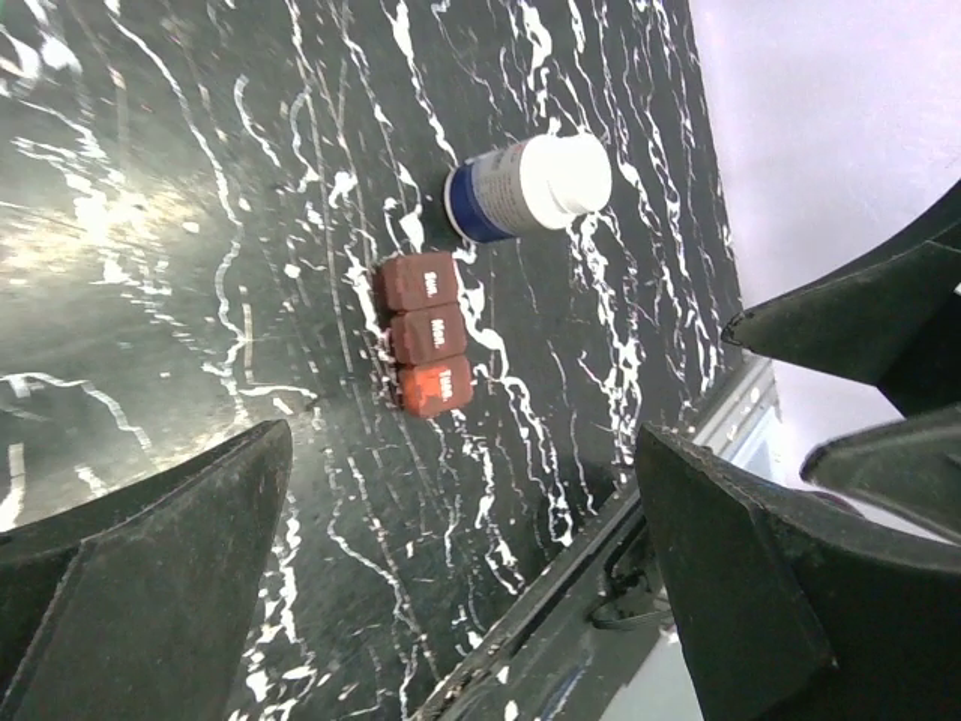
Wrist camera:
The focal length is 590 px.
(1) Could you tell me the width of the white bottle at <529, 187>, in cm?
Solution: Around 4.7cm, I'd say.
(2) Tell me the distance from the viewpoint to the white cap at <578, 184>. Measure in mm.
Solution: Depth: 298mm.
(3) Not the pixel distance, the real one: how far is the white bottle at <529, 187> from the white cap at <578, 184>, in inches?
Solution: Close to 1.0in.
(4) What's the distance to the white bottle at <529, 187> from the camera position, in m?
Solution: Depth: 0.304m.
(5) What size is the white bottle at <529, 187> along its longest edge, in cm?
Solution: Estimated 9.5cm.
